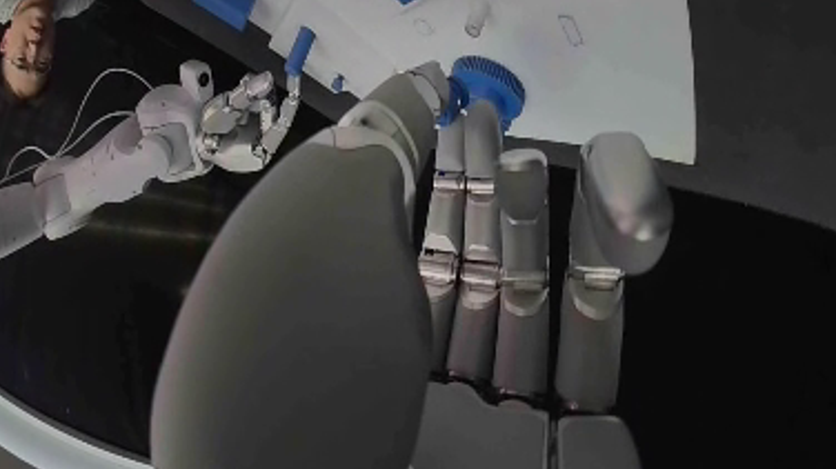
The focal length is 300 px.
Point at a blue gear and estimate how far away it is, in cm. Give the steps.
Pixel: (483, 78)
Endpoints: (462, 58), (520, 113)
Span in the image = √((520 − 462)² + (113 − 58)²) = 80 px
Real span ≈ 5.5 cm
Depth = focal length × real span ÷ span in the image = 300 × 5.5 ÷ 80 = 20.6 cm
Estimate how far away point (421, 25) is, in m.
0.198
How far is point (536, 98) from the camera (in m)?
0.203
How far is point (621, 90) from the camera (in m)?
0.144
